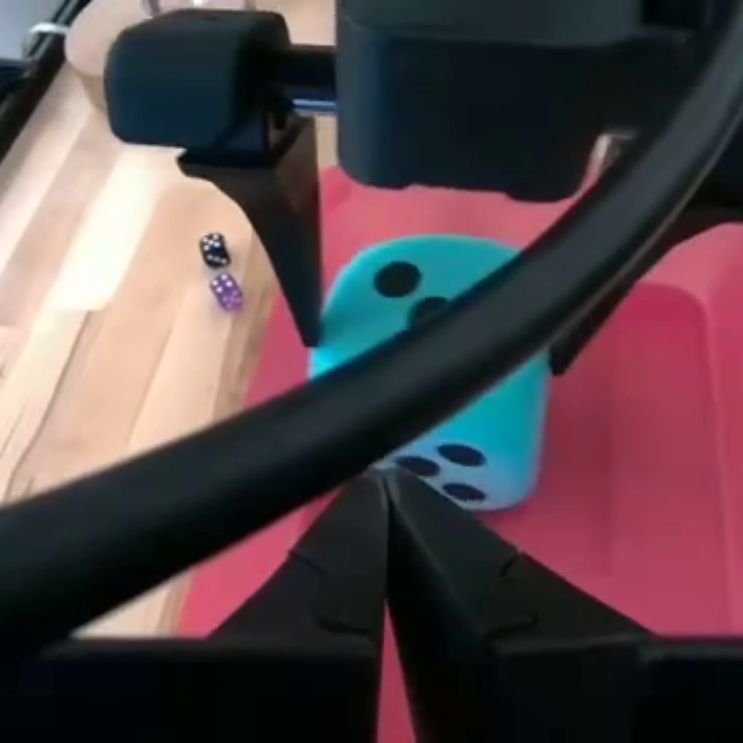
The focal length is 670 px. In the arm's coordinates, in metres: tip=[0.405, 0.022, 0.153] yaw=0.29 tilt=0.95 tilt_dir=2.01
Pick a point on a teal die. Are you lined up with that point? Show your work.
Teal die: at (475, 455)
Where the gripper would land if it went straight down: (440, 671)
Offset right in the image ≈ 0.020 m
Offset up in the image ≈ 0.052 m
Image right, in the arm's axes = (cos(yaw), sin(yaw)) = (cos(0.29), sin(0.29)) = (0.958, 0.286)
Image up, in the arm's axes = (-sin(yaw), cos(yaw)) = (-0.286, 0.958)
Move = offset right × image right + offset up × image up = 0.020 × (0.958, 0.286) + 0.052 × (-0.286, 0.958) = (0.004, 0.056) m
New position = tip + move = (0.405, 0.022) + (0.004, 0.056) = (0.409, 0.078) m
Distance to move = √(0.004² + 0.056²) = 0.056 m
Lined up (within 0.02 m)? 0.056 ≥ 0.02, so no
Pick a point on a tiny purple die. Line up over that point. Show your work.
Tiny purple die: at (223, 285)
Where the gripper would land if it went straight down: (440, 671)
Offset right in the image ≈ -0.094 m
Offset up in the image ≈ 0.188 m
Image right, in the arm's axes = (cos(yaw), sin(yaw)) = (cos(0.29), sin(0.29)) = (0.958, 0.286)
Image up, in the arm's axes = (-sin(yaw), cos(yaw)) = (-0.286, 0.958)
Move = offset right × image right + offset up × image up = -0.094 × (0.958, 0.286) + 0.188 × (-0.286, 0.958) = (-0.144, 0.153) m
New position = tip + move = (0.405, 0.022) + (-0.144, 0.153) = (0.261, 0.175) m
Distance to move = √((-0.144)² + 0.153²) = 0.210 m
Lined up before the move (within 0.02 m)? 0.210 ≥ 0.02, so no
